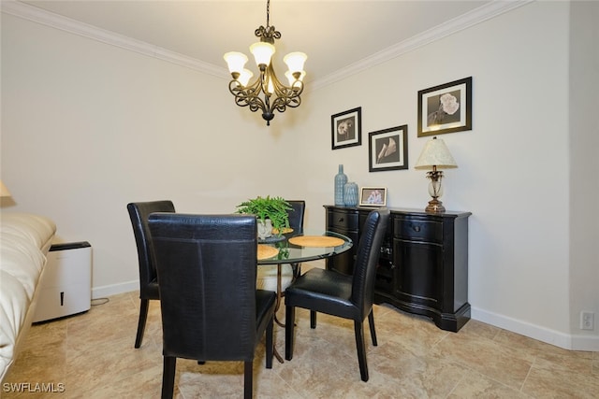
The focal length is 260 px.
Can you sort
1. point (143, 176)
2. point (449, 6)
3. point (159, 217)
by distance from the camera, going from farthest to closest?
point (143, 176) → point (449, 6) → point (159, 217)

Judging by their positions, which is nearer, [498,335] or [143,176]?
[498,335]

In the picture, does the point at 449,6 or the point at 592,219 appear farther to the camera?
the point at 449,6

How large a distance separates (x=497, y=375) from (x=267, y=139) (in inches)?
132

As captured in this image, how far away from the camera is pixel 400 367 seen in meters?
1.64

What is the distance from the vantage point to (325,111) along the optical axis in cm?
356

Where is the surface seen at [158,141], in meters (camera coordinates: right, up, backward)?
(-1.54, 0.63, -2.88)

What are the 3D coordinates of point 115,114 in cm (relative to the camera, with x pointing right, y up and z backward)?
(-183, 85, -263)

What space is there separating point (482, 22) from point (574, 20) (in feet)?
1.89

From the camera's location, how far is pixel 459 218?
2129 mm

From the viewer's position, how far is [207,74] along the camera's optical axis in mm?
3207

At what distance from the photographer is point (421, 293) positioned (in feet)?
7.34

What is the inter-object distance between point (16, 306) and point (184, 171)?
2482 millimetres

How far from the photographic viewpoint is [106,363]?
1.66 metres

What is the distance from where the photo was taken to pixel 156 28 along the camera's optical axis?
8.09 feet

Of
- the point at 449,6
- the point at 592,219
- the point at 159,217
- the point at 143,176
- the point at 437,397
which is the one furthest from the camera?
the point at 143,176

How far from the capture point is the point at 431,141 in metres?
2.21

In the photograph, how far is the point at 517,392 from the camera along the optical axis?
4.68 feet

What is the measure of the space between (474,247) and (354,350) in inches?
53.9

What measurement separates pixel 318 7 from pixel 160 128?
2.00 metres

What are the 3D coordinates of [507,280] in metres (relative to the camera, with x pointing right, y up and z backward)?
(1.66, -0.65, -2.10)

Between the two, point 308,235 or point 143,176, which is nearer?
point 308,235

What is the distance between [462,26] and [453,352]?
2607 millimetres
